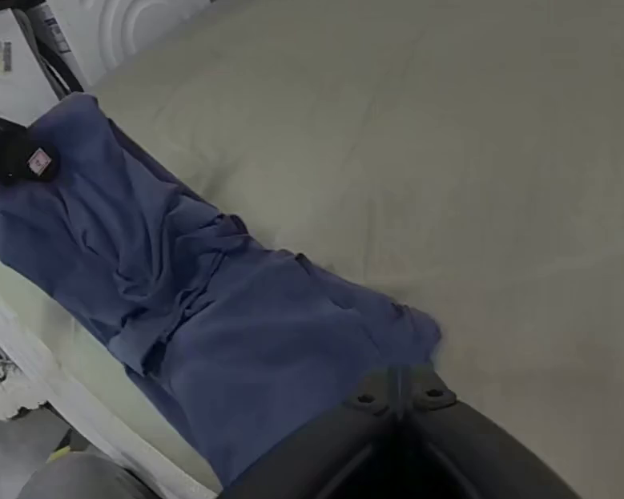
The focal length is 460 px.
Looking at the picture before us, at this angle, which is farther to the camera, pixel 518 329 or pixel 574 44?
pixel 574 44

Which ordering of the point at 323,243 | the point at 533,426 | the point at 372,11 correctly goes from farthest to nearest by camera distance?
the point at 372,11 → the point at 323,243 → the point at 533,426

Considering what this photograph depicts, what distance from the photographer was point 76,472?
0.35m

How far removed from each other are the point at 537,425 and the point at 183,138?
603 mm

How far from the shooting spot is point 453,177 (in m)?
0.44

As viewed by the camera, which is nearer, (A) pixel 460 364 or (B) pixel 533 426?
(B) pixel 533 426

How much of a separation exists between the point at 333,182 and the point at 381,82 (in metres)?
0.21

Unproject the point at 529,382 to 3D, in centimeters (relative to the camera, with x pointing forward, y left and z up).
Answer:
(28.8, -14.8, -9.8)

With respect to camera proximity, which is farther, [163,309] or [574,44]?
[574,44]

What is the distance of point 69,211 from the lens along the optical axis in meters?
0.37

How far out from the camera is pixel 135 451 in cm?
39.7

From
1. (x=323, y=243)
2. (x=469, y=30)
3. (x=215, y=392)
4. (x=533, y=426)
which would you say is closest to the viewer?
(x=533, y=426)

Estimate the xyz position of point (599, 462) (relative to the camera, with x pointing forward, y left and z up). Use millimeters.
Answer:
(235, -174, -146)

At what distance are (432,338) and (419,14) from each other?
665 millimetres

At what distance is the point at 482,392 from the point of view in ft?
0.98

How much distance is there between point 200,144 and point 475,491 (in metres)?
0.63

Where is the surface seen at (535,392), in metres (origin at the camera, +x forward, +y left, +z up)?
(0.282, -0.149, -0.105)

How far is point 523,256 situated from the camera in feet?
1.16

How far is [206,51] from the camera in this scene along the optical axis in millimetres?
920

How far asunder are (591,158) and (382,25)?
512mm

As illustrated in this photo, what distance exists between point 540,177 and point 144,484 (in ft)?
1.61

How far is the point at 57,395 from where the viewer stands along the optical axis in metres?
0.48

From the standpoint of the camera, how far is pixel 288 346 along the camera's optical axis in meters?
0.32
